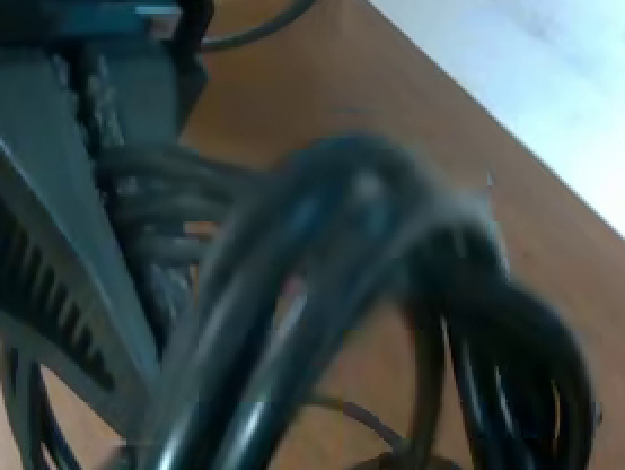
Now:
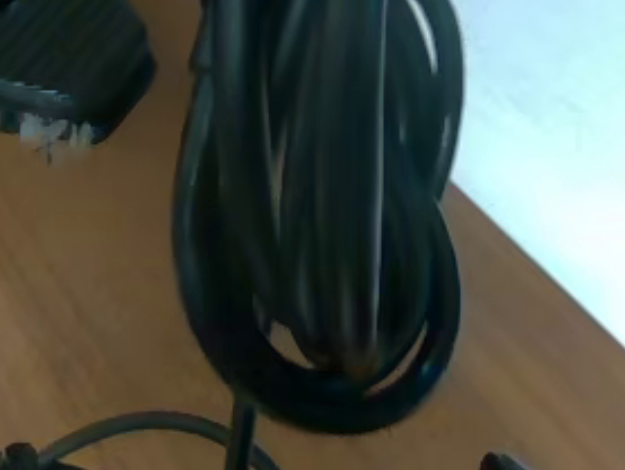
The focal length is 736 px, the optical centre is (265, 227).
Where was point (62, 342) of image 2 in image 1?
hidden
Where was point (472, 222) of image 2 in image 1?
out of view
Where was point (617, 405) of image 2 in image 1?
out of view
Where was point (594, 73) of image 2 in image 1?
out of view
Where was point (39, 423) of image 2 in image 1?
out of view
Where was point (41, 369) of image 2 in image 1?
hidden
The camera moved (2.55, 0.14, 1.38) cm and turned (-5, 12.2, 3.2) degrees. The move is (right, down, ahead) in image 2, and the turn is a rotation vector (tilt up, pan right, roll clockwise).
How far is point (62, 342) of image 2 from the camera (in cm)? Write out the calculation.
Match in image 1: hidden, so can't triangulate
Depth by eye ~ 53.7 cm
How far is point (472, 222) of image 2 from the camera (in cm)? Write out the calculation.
Match in image 1: out of view, so can't triangulate
Depth by eye ~ 69.9 cm
